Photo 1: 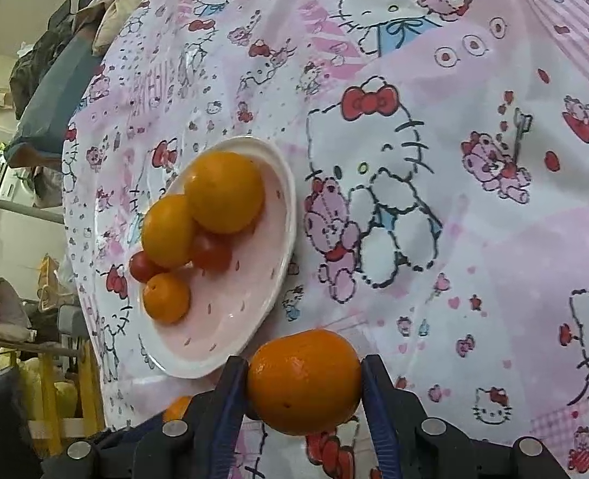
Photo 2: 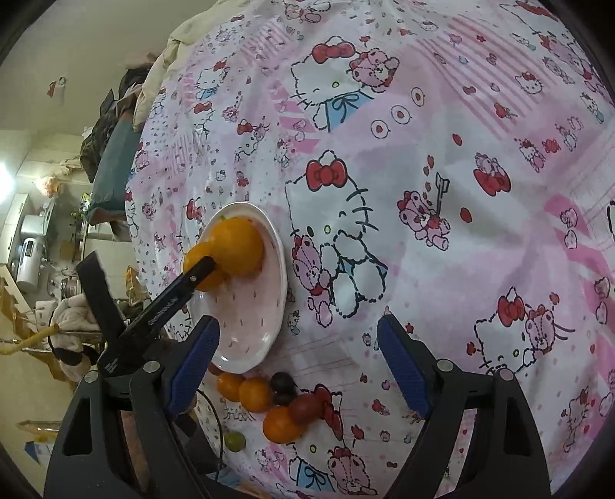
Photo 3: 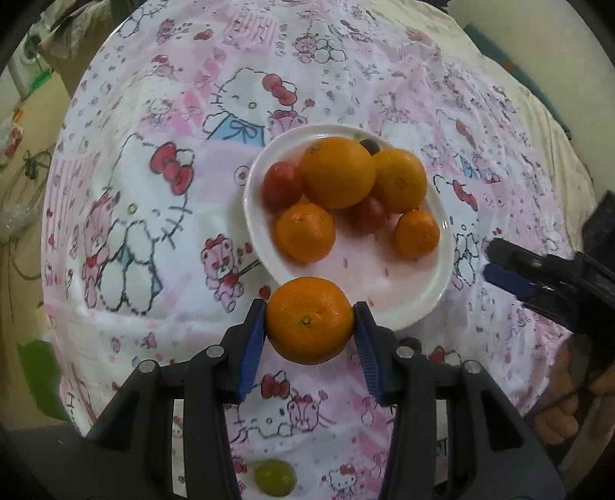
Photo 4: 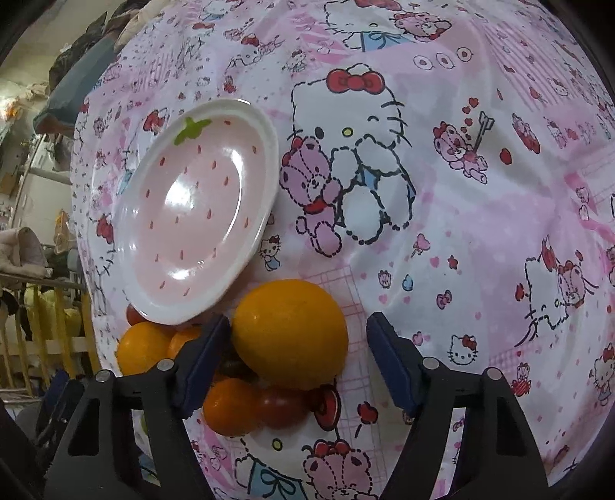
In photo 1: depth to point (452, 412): 12 centimetres
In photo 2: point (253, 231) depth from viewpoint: 24 centimetres
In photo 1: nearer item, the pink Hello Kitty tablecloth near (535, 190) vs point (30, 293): The pink Hello Kitty tablecloth near (535, 190)
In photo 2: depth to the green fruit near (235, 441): 24 centimetres
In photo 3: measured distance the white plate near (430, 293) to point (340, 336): 12 centimetres
